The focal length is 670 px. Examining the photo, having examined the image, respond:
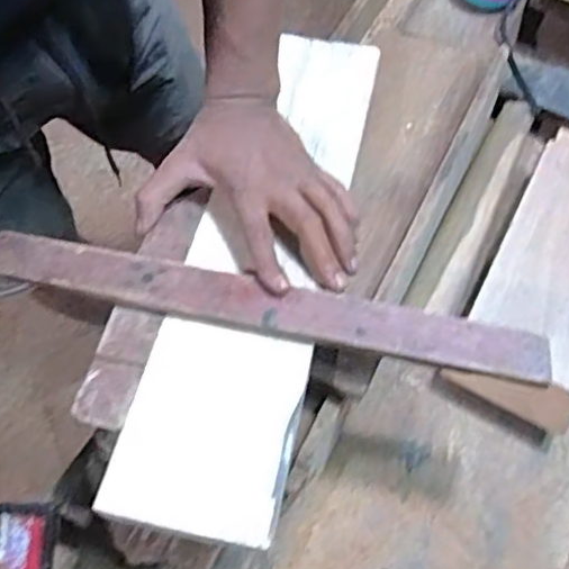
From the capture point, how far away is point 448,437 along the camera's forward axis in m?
0.573

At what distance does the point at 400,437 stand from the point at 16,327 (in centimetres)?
90.2

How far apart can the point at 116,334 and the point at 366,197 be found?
26.0 centimetres

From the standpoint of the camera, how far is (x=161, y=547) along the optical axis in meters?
0.511

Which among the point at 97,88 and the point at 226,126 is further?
the point at 97,88

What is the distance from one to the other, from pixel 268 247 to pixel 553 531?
320 mm

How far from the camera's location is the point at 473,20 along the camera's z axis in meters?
0.688

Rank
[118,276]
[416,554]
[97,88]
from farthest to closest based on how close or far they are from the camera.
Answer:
[97,88] → [416,554] → [118,276]

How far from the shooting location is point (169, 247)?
50.5 cm

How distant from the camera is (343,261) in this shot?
1.619 ft

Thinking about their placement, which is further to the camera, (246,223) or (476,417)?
(476,417)

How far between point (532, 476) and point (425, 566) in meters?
0.115

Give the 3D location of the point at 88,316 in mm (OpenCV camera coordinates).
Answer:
(-290, 44, 1006)

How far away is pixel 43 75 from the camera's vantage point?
54.3 centimetres

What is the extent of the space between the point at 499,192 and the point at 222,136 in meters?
0.299

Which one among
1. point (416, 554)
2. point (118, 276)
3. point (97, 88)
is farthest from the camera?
point (97, 88)

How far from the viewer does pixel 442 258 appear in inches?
24.69

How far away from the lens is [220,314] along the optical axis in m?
0.461

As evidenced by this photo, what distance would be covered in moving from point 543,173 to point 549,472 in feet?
0.881

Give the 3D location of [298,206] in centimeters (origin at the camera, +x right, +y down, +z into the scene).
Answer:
(1.0, -5.8, 48.3)

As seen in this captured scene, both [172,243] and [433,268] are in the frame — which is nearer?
[172,243]

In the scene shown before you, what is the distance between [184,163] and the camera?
504mm

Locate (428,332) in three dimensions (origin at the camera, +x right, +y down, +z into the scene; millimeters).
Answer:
(96, 31, 452)
